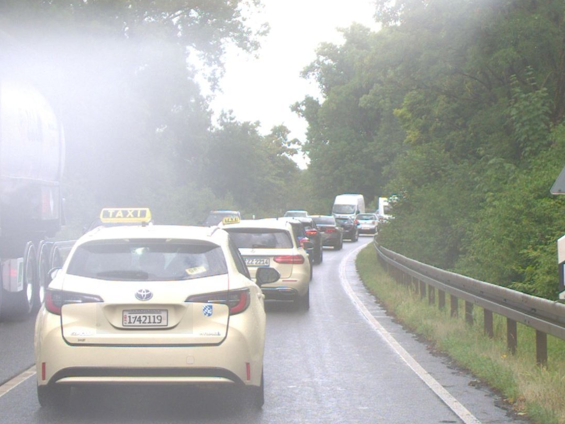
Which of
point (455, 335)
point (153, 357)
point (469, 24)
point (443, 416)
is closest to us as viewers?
point (153, 357)

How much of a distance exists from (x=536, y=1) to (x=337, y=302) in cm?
1774

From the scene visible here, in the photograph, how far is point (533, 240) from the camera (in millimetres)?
31475

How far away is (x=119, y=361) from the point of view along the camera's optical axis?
12731 mm

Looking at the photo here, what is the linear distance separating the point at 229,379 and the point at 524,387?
10.7 feet

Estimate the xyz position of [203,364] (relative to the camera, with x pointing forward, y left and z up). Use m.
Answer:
(12.73, 0.56, -1.07)

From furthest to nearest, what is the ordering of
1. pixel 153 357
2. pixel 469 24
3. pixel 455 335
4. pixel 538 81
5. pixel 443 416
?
pixel 538 81 → pixel 469 24 → pixel 455 335 → pixel 443 416 → pixel 153 357

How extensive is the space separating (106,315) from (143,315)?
0.85ft

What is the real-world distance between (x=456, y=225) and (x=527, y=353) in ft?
89.3

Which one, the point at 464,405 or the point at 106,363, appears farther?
the point at 464,405

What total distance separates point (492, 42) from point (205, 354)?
3159 centimetres

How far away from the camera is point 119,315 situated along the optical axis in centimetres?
1278

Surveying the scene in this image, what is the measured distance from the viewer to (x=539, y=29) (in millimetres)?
42343

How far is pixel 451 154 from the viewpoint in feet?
227

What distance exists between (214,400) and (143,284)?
3.25ft

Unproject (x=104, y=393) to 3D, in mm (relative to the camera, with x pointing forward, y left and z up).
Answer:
(12886, 1281, -1301)

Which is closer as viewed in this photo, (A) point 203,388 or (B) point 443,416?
(A) point 203,388

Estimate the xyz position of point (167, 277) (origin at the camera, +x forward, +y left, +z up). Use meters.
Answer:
(13.46, 0.87, -0.49)

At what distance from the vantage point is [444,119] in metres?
71.0

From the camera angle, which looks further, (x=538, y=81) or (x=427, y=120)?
(x=427, y=120)

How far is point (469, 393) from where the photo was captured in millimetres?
15692

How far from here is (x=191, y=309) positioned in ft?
41.9

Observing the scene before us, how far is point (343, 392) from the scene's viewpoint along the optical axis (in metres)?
15.6
